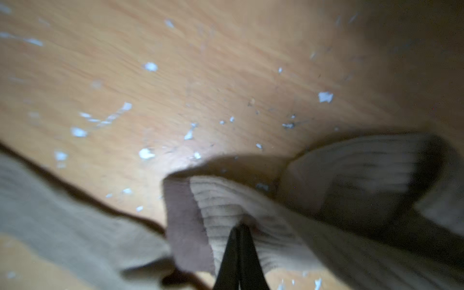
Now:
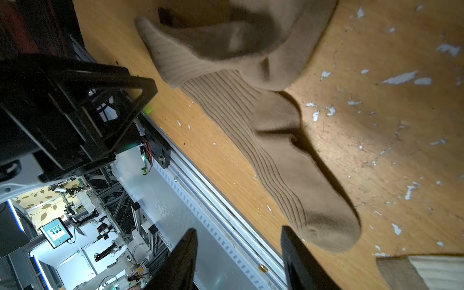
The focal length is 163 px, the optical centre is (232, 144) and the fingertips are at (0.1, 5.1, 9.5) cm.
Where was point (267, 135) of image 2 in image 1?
[135, 277]
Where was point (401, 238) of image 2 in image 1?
out of view
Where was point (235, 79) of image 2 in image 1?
[77, 211]
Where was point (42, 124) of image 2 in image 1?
out of view
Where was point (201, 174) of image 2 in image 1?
out of view
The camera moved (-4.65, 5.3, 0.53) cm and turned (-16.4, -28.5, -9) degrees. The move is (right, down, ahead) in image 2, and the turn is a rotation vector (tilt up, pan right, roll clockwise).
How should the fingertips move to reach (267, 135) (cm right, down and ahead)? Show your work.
Match in image 1: (135, 277)
Lens distortion: small, but non-square pixels can throw off triangulation
Depth by eye ≈ 16.5 cm
Right of the camera = (x − centre x) × depth ÷ focal length = (267 − 232) × 16.5 ÷ 163 = 3.5 cm
Down from the camera = (y − centre y) × depth ÷ focal length = (135 − 144) × 16.5 ÷ 163 = -0.9 cm
From the fingertips = (right, down, depth) − fingertips = (3.5, -0.9, 16.5) − (0.1, 5.1, 9.5) = (3.4, -6.0, 7.0) cm
Between the fingers? no
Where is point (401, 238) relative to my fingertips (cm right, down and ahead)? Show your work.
Match in image 1: out of view, so can't triangulate
Depth by eye ≈ 12.9 cm
Right of the camera ≈ 13.5 cm
Down from the camera ≈ 7.0 cm
From the fingertips = (right, down, depth) − fingertips = (13.5, 7.0, 12.9) − (0.1, 5.1, 9.5) = (13.4, 1.9, 3.4) cm
Between the fingers? no
